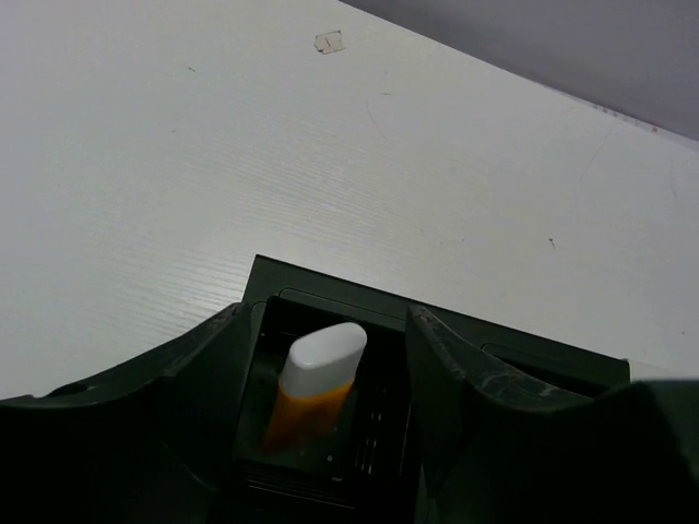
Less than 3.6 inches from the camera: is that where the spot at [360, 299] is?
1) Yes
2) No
2

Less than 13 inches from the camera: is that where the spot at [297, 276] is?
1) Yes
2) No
1

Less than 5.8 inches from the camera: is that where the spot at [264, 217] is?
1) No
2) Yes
1

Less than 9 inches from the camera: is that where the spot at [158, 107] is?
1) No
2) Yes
1

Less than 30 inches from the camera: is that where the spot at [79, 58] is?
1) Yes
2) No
1

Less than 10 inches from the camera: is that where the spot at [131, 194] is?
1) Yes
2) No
2

